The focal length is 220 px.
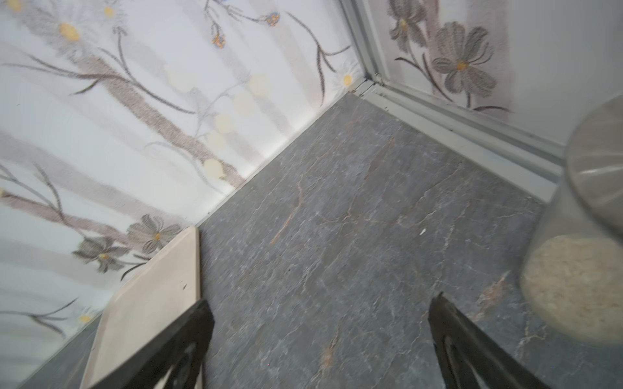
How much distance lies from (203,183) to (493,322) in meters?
0.517

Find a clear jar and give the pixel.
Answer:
(580,269)

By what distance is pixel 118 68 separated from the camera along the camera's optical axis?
34.4cm

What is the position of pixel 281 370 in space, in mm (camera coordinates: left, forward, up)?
(43, 241, -188)

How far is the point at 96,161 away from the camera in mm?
394

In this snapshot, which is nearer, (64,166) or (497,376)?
(497,376)

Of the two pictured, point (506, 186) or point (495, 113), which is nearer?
point (506, 186)

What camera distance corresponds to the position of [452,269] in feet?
0.686

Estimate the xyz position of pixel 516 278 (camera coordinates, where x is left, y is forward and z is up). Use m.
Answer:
(-0.164, 0.184, -0.072)

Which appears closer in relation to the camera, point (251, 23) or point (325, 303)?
point (325, 303)

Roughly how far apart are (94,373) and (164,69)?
0.517 metres

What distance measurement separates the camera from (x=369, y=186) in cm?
30.6

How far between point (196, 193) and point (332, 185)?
0.335 meters

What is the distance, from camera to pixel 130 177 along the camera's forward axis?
0.427 meters

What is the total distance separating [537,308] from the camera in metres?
0.156

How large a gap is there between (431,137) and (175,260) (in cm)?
51.1

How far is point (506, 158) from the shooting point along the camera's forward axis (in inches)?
9.68

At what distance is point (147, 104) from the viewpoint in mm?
381
